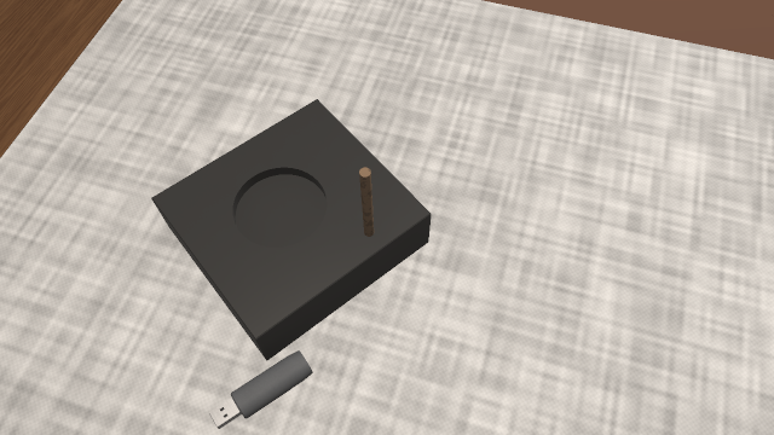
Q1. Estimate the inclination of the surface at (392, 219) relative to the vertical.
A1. 90°

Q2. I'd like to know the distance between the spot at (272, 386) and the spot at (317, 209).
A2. 9.0 centimeters

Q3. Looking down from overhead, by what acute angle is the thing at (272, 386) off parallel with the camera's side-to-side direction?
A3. 35°

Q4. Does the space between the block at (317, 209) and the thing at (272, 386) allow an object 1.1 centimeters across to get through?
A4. no

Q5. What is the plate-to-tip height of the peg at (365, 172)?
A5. 5.2 centimeters

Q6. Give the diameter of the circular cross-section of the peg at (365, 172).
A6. 0.5 centimeters

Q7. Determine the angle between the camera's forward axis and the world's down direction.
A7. 31°

